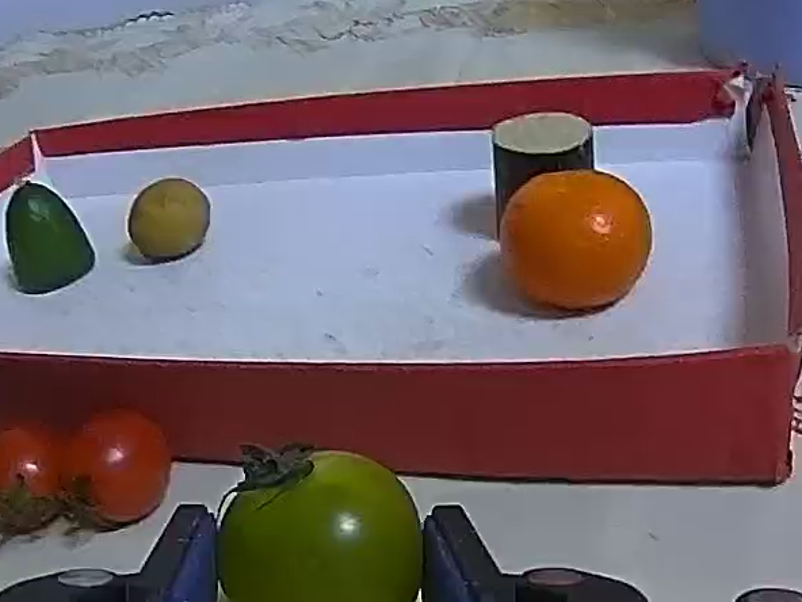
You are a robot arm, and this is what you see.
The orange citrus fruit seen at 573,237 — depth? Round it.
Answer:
Looks like 27 centimetres.
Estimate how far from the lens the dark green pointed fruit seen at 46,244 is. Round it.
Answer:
It's 36 centimetres away.
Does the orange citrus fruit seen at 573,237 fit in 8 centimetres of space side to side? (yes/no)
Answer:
yes
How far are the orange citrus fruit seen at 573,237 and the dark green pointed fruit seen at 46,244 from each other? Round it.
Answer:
It's about 19 centimetres.
